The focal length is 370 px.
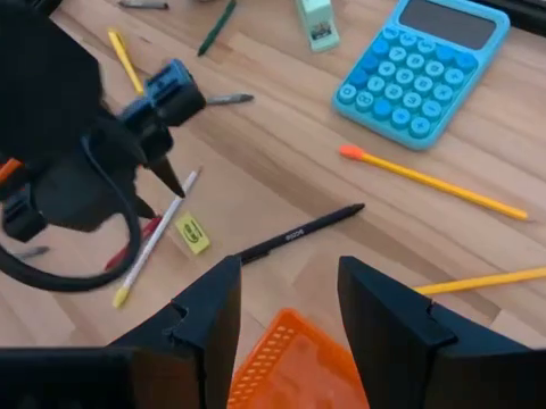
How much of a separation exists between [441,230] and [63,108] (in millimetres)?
309

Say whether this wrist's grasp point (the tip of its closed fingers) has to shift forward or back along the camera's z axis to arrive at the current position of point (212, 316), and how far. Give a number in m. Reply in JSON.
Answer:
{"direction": "back", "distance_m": 0.042}

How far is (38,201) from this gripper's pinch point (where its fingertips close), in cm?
18.2

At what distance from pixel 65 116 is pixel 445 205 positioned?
0.311 m

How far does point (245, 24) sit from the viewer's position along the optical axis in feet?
1.540

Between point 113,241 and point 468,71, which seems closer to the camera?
point 468,71

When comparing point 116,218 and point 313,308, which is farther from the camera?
point 116,218

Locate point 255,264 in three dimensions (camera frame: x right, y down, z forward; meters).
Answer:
(-0.018, 0.060, 0.369)

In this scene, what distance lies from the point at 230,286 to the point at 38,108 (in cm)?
13.9

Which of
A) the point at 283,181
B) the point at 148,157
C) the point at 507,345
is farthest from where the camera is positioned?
the point at 283,181

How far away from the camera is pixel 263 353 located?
0.987 feet

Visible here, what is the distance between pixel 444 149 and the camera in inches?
14.09

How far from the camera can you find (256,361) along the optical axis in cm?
29.8

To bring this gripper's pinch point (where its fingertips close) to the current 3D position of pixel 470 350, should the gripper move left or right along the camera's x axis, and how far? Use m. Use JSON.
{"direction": "right", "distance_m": 0.025}

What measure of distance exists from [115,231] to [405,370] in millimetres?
410

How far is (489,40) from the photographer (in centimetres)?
35.7

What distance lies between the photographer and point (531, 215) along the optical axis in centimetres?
32.2

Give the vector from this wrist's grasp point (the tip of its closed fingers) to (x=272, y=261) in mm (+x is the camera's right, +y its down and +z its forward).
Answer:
(-7, 38, 257)

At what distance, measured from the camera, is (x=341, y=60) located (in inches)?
16.43

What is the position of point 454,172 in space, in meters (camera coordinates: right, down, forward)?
(0.169, -0.030, 0.349)

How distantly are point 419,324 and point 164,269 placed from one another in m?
0.359

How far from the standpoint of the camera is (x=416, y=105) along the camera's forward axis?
35.2 cm

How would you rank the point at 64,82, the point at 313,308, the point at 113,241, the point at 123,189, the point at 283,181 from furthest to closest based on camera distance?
the point at 113,241 > the point at 283,181 > the point at 313,308 > the point at 123,189 > the point at 64,82

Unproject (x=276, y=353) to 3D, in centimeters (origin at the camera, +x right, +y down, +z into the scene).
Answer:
(0.3, 13.2, 32.4)

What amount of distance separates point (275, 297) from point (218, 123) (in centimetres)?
21.2

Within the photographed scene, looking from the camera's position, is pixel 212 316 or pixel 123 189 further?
pixel 123 189

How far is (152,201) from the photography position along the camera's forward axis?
1.383 feet
